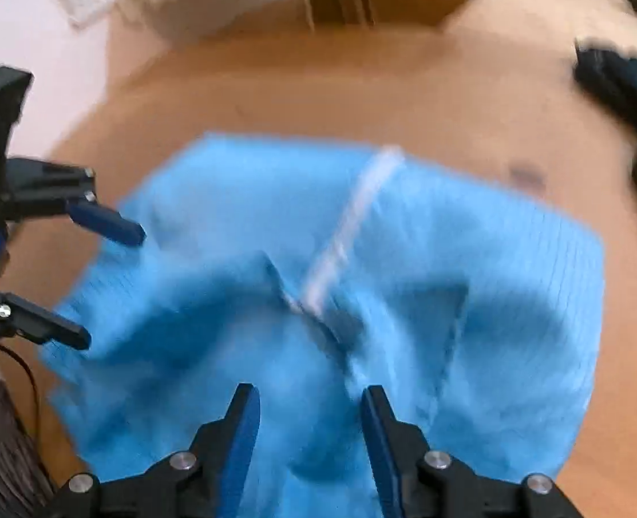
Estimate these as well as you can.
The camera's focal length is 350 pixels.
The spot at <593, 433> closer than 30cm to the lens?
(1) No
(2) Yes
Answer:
(2)
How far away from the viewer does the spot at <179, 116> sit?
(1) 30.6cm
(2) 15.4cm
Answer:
(1)
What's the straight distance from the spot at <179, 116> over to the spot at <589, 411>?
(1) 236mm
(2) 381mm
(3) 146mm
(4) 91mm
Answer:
(2)
